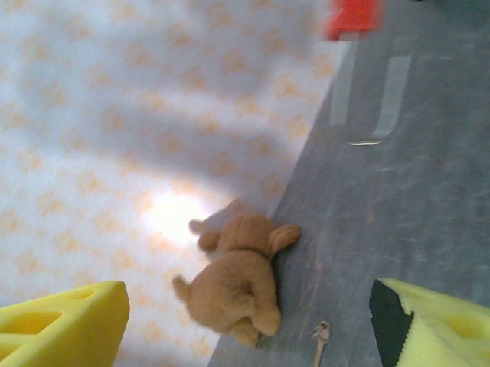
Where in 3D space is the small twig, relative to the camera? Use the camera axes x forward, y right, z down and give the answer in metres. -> (0.352, 0.092, 0.180)
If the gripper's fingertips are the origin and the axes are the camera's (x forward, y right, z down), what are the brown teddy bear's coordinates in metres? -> (0.375, -0.007, 0.120)
